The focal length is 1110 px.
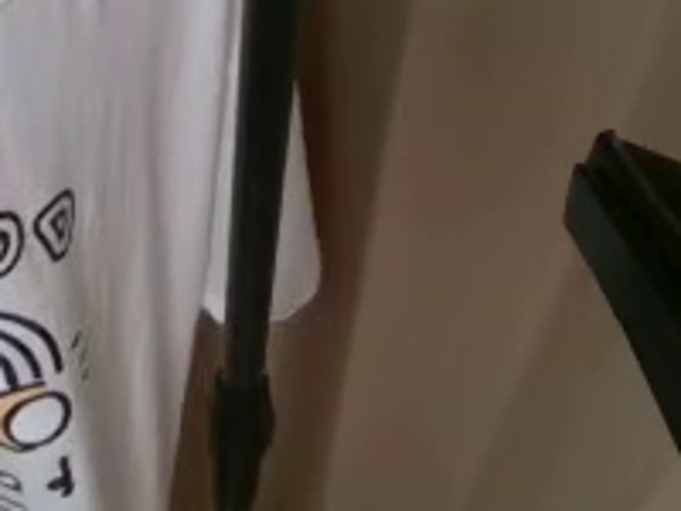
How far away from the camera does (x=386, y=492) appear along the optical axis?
3.420 feet

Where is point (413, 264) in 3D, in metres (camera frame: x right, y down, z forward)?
(0.047, 0.006, 0.814)

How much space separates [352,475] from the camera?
1050mm

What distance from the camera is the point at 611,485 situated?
900mm

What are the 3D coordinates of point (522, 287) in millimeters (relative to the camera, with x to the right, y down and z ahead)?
(117, 21, 786)

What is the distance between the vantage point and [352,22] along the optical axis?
68.1 cm

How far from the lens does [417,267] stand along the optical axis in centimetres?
81.5

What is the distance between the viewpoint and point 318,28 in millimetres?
692

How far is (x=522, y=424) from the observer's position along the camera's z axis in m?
0.892

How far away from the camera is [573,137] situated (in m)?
0.682

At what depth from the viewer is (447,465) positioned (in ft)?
3.182

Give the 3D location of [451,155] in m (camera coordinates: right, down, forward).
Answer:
(0.066, -0.064, 0.728)
